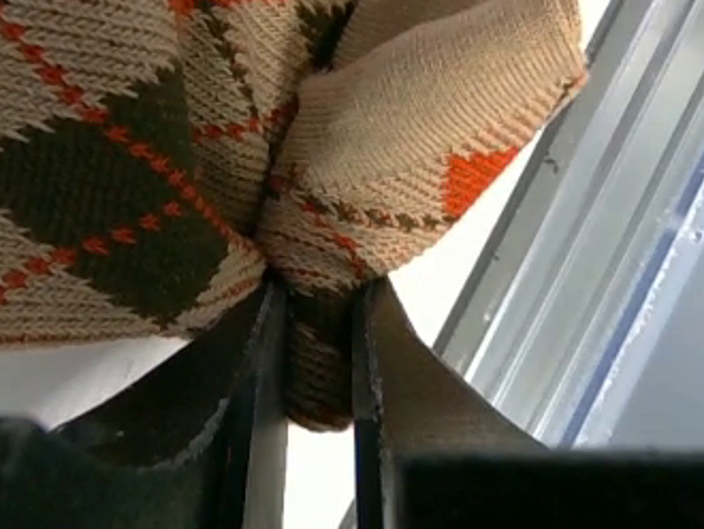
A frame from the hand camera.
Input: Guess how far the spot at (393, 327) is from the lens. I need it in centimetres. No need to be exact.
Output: 11
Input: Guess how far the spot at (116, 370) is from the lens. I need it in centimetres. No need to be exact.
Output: 15
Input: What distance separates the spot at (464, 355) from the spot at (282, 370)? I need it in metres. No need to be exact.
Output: 0.11
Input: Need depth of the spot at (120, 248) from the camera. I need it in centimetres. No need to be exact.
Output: 10
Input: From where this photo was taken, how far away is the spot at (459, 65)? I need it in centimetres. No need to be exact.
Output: 12
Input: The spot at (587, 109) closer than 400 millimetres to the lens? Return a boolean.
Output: True
